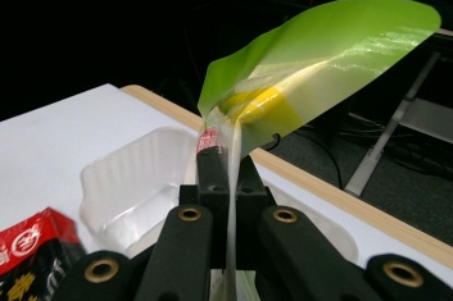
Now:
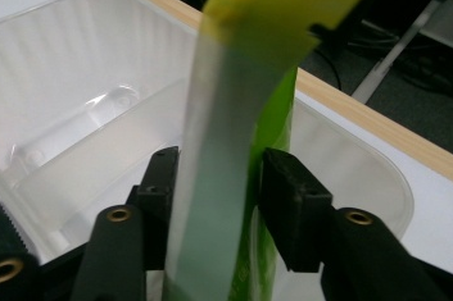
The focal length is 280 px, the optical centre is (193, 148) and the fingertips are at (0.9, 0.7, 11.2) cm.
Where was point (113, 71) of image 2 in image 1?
[165, 175]
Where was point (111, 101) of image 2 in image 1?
[161, 195]
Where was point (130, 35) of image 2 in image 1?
[180, 152]
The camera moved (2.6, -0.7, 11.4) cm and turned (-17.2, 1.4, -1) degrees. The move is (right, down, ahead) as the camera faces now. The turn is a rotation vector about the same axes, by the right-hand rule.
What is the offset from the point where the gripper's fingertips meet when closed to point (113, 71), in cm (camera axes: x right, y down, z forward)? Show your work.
Match in image 1: (165, 175)
Lens distortion: small
Corrected for the turn = (165, 175) rotated by (17.2, -1.4, 1) degrees = (158, 89)
Shift in x = 158 - 113 = 45 px
Pixels from centre = 158 - 193 = -35 px
Depth = (focal length × move right - pixels from centre × move ahead) / shift = (280 × 2.6 - (-35) × 11.4) / 45 = (728 - (-399)) / 45 = 1127 / 45 = 25.0 cm
Right of the camera = (x - centre x) × depth / focal length = (113 - 193) × 25.0 / 280 = -7.1 cm
Down from the camera = (y - centre y) × depth / focal length = (71 - 148) × 25.0 / 280 = -6.9 cm
Offset = (right, down, depth) - fingertips = (-7.1, -6.9, 25.0) - (0.9, 0.7, 11.2) = (-8.0, -7.6, 13.8) cm
Would closing now pinch that exact spot? no
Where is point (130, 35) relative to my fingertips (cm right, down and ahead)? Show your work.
Match in image 1: (180, 152)
Lens distortion: small
Corrected for the turn = (180, 152) rotated by (17.2, -1.4, 1) degrees = (173, 65)
Shift in x = 173 - 130 = 43 px
Pixels from centre = 173 - 193 = -20 px
Depth = (focal length × move right - pixels from centre × move ahead) / shift = (280 × 2.6 - (-20) × 11.4) / 43 = (728 - (-228)) / 43 = 956 / 43 = 22.2 cm
Right of the camera = (x - centre x) × depth / focal length = (130 - 193) × 22.2 / 280 = -5.0 cm
Down from the camera = (y - centre y) × depth / focal length = (35 - 148) × 22.2 / 280 = -9.0 cm
Offset = (right, down, depth) - fingertips = (-5.0, -9.0, 22.2) - (0.9, 0.7, 11.2) = (-5.9, -9.7, 11.0) cm
Would closing now pinch that exact spot? no
